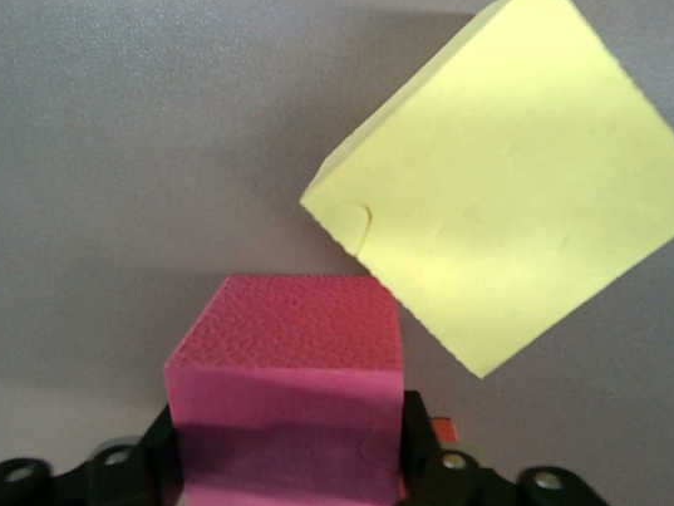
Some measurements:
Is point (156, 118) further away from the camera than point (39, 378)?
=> No
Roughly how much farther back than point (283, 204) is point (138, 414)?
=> Around 3.2 centimeters, I think.
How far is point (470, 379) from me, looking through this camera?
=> It's about 18.3 centimeters away.
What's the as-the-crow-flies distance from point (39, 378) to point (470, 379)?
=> My estimate is 17.1 centimeters.
